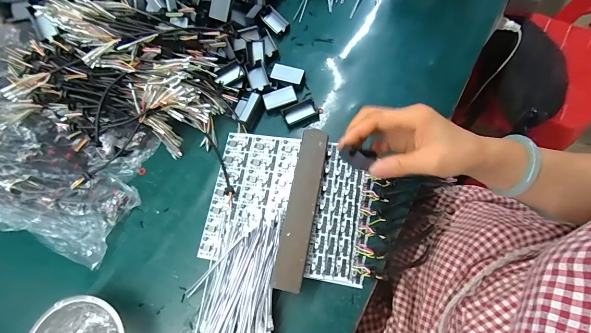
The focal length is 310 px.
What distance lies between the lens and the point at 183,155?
1.549 feet

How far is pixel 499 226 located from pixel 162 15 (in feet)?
1.80

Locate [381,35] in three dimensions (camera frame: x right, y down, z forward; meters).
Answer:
(0.140, -0.211, 0.496)

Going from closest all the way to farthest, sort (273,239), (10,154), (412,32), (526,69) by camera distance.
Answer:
1. (273,239)
2. (10,154)
3. (412,32)
4. (526,69)

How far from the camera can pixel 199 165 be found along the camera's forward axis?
0.46 m

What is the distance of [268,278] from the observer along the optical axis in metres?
0.36

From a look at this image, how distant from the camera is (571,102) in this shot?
684 mm

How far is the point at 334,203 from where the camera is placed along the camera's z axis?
39.8cm

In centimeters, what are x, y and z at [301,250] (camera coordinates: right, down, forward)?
(0.7, 9.7, 35.5)

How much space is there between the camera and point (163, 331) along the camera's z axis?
38.7 centimetres

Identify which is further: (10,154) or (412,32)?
(412,32)

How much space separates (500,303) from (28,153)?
612mm

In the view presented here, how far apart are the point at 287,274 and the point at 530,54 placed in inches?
24.87

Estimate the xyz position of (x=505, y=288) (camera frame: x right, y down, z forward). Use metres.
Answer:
(0.237, 0.137, 0.345)

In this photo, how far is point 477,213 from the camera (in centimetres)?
46.8

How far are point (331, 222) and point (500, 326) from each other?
0.20 metres

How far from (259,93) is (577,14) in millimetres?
1390

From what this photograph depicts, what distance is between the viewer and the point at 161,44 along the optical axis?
1.405ft

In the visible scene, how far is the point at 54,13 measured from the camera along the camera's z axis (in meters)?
0.41

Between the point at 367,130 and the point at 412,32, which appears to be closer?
the point at 367,130

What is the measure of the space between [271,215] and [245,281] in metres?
0.08

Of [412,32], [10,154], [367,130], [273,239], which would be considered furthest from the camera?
[412,32]
